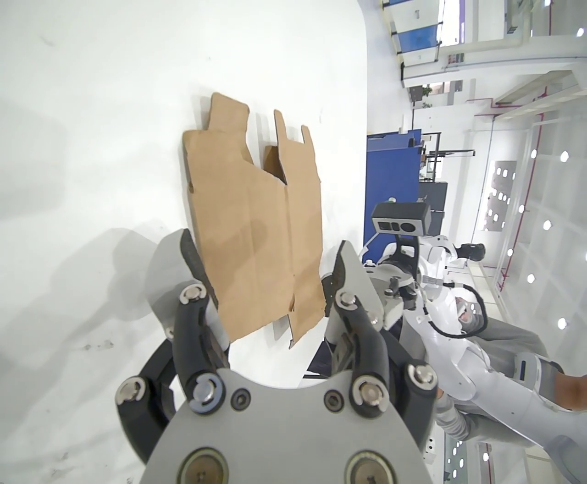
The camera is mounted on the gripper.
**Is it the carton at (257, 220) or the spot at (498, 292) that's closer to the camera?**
The carton at (257, 220).

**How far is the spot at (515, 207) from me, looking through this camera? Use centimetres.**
It's about 544.5 centimetres away.

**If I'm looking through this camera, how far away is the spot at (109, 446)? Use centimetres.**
It's about 10.6 centimetres away.

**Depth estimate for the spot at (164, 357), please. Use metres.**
Approximately 0.074 metres.

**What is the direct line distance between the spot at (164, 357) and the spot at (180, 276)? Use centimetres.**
2.8 centimetres

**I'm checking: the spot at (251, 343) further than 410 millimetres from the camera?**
Nope

